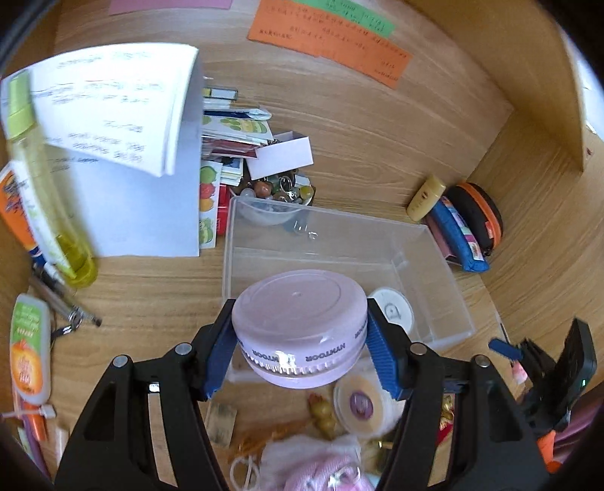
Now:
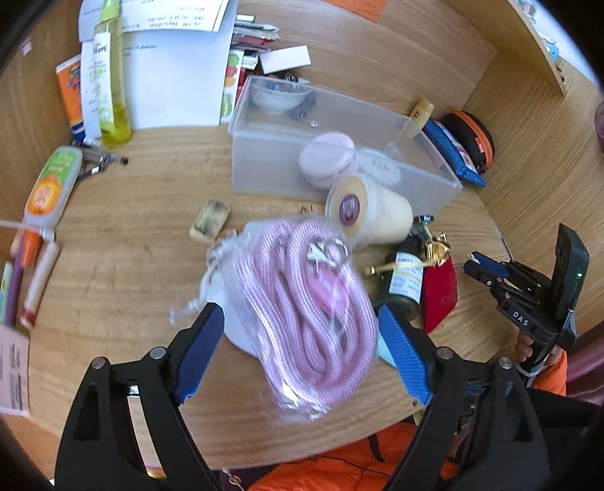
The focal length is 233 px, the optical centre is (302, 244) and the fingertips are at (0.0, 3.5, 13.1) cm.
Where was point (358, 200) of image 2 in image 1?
[370, 402]
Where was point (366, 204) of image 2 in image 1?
[380, 409]
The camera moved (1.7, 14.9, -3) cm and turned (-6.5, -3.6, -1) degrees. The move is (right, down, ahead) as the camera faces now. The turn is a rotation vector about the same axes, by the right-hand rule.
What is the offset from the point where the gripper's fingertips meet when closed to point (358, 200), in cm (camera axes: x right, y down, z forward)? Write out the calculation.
Match in image 1: (370, 402)
Lens distortion: too large to triangulate
Depth by eye ≈ 18.9 cm
Right of the camera = (x - centre x) · depth / focal length = (358 - 302) · 18.9 / 233 = 4.5 cm
Down from the camera = (y - centre y) · depth / focal length = (200 - 244) · 18.9 / 233 = -3.6 cm
Offset = (right, down, depth) - fingertips = (4.5, -3.6, 18.9) - (0.0, 3.5, 13.1) = (4.5, -7.1, 5.8) cm
Is that point where the fingertips would close? no
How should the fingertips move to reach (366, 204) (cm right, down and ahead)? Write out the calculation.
Match in image 1: (380, 409)
Lens distortion: too large to triangulate
Depth by eye ≈ 17.6 cm
Right of the camera ≈ 5.0 cm
Down from the camera ≈ -3.2 cm
Offset = (right, down, depth) - fingertips = (5.0, -3.2, 17.6) - (0.0, 3.5, 13.1) = (5.0, -6.7, 4.5) cm
Is that point where the fingertips would close? no
